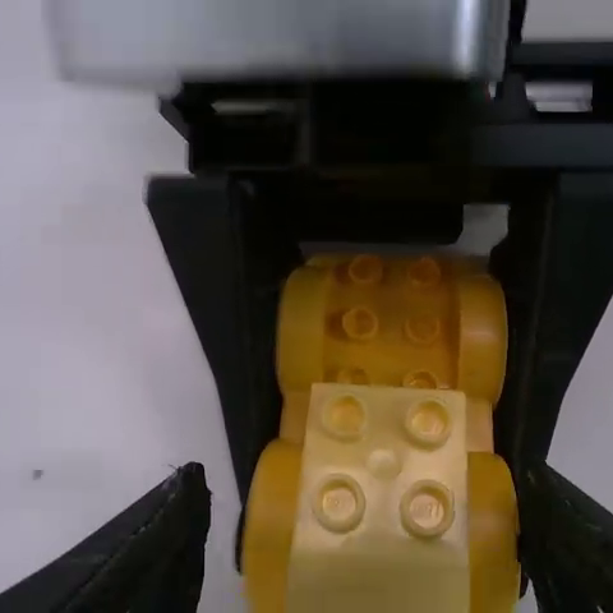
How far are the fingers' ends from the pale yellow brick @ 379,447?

0.9 cm

